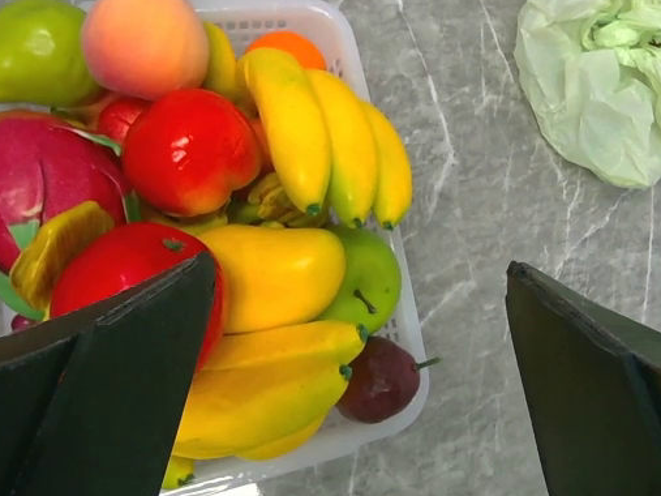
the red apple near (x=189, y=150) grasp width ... 7.6 cm
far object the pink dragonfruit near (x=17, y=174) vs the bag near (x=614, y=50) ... The bag
